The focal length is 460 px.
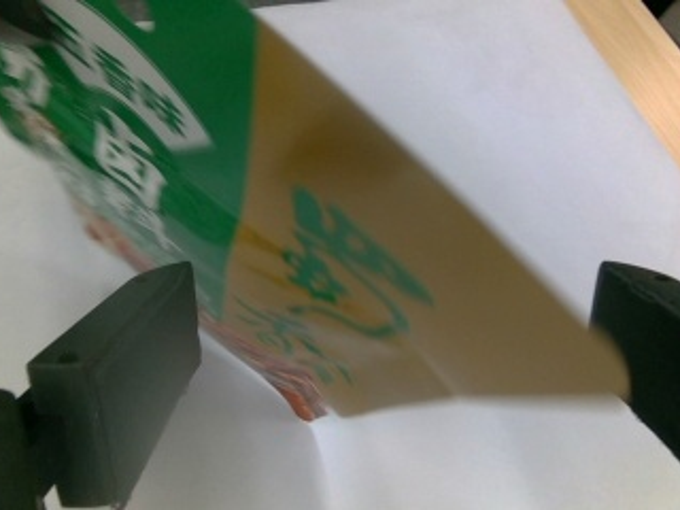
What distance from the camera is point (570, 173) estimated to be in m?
0.320

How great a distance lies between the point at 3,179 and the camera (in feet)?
1.036

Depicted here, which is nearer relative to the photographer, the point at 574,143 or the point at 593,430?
the point at 593,430

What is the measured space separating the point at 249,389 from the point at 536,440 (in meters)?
0.158

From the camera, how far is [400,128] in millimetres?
335

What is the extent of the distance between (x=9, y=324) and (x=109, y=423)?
264mm

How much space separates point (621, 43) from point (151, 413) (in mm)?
450

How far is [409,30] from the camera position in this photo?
0.380 m

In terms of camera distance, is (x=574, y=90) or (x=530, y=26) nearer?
(x=574, y=90)

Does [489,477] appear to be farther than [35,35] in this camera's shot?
Yes

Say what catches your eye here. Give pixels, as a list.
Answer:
- pouch [400,309]

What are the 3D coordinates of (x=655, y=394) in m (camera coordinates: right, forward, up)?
(0.054, 0.077, -0.024)

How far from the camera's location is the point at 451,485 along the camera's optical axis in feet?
0.776

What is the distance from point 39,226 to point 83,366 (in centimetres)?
29.1

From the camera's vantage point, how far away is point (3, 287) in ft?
0.927

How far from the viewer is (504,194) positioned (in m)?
0.313

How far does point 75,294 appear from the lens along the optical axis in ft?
0.920

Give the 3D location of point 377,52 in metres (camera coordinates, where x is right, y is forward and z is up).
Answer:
(0.030, 0.369, 0.163)
